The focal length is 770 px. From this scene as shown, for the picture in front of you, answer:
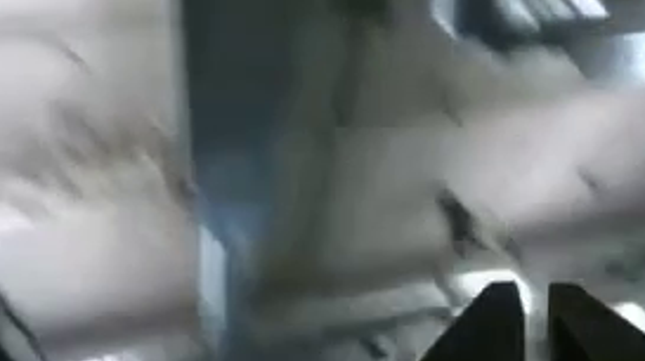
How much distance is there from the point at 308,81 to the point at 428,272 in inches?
46.75

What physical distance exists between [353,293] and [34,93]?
167.9cm

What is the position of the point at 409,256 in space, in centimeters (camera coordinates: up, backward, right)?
(-34.4, -348.0, 40.7)

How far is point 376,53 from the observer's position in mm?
2833

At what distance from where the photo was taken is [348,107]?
295.7 cm

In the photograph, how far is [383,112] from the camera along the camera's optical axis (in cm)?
298.3

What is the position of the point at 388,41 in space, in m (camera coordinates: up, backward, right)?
(0.508, -2.804, 0.250)

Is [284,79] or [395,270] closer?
[284,79]

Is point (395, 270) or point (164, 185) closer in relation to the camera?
point (164, 185)

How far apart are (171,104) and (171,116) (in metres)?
0.05

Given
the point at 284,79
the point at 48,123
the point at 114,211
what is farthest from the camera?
the point at 114,211

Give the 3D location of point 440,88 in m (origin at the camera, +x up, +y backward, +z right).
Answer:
(0.357, -2.951, 0.465)

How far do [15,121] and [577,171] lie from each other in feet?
7.15

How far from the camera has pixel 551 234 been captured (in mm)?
3507

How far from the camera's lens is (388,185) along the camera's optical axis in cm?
320.7

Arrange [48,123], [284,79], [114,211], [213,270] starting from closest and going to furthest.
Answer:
[48,123] < [284,79] < [114,211] < [213,270]

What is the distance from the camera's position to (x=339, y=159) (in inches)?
121.99

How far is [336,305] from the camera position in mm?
3611

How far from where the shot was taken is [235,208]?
3.17 metres

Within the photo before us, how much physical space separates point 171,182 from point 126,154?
0.29 metres

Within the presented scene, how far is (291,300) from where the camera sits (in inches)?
139.31

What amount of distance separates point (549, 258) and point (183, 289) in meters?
1.68

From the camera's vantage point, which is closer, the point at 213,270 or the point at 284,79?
the point at 284,79
